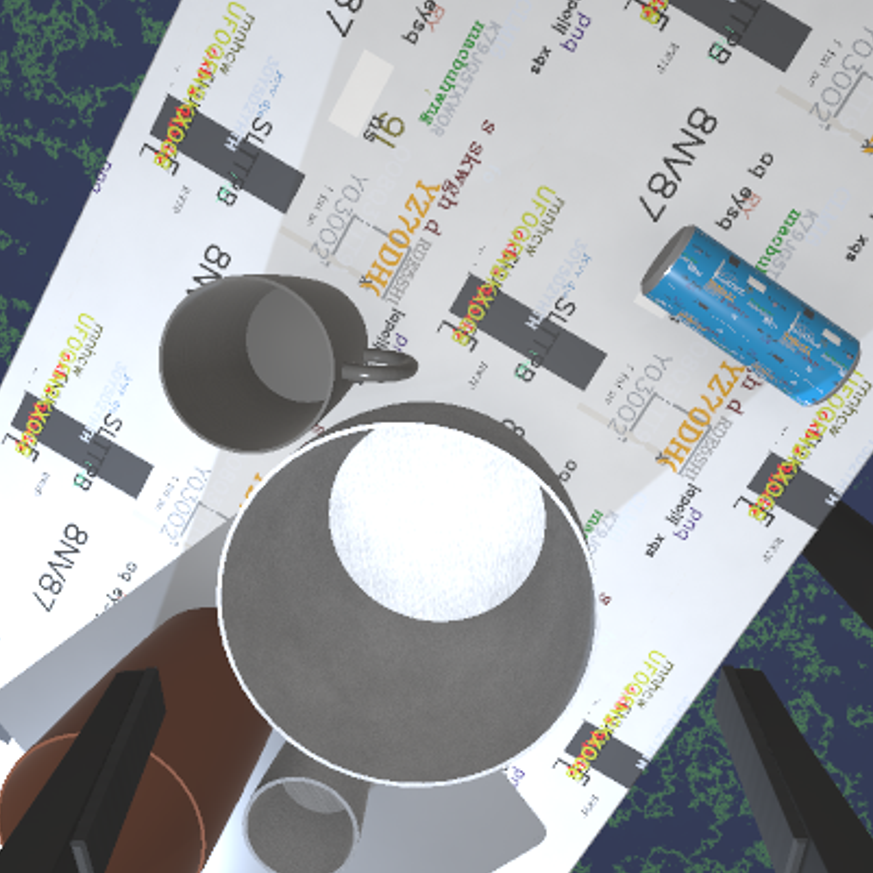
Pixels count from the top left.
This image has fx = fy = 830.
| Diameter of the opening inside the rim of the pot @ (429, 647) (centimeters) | 20.0 centimetres |
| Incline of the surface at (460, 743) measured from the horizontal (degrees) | 88° |
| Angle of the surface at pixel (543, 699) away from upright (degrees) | 2° |
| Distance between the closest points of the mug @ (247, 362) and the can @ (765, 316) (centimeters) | 15.0 centimetres |
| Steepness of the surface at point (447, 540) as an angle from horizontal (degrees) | 0° |
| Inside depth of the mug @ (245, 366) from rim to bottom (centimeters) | 12.7 centimetres |
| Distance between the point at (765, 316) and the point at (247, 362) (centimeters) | 34.4 centimetres |
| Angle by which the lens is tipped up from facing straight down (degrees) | 14° |
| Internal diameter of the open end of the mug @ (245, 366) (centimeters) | 9.6 centimetres |
